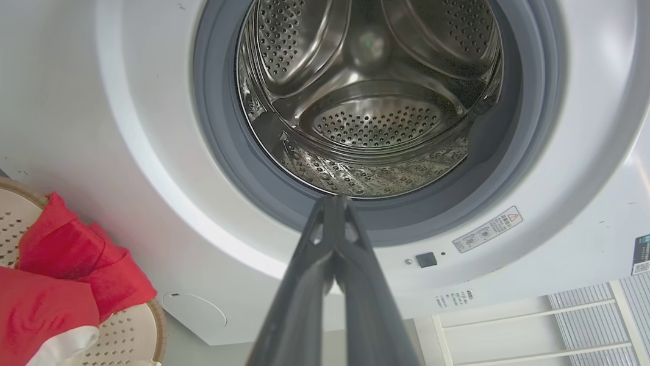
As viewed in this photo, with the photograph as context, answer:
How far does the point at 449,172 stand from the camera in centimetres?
37.7

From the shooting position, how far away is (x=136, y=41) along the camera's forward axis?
28.6cm

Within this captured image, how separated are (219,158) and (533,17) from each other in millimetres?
324

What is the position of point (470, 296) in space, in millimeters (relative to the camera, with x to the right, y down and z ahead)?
(191, 150, 382)

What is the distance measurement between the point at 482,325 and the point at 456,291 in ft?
7.552

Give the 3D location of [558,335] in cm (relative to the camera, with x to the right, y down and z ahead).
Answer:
(173.0, 113.3, 207.5)

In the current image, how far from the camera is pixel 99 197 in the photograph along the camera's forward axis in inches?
15.16

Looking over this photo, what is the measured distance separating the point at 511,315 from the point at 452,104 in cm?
219.6

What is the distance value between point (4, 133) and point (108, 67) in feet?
0.622

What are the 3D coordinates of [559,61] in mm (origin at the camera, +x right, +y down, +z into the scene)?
(195, -101, 237)

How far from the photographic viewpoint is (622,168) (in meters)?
0.257

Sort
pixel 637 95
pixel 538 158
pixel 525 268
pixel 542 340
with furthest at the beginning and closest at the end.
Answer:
pixel 542 340, pixel 525 268, pixel 538 158, pixel 637 95

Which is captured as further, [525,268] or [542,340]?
[542,340]

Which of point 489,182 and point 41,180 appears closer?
point 489,182

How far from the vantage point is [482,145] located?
0.334 meters

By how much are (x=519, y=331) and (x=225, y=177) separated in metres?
2.644

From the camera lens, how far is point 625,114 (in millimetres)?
239

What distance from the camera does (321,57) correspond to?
0.626 meters

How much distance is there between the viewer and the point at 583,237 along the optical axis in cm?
30.5

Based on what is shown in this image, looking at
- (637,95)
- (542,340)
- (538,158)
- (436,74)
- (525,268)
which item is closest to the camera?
(637,95)

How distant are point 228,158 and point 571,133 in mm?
348

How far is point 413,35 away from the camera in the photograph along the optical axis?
0.573m

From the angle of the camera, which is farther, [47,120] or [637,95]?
[47,120]
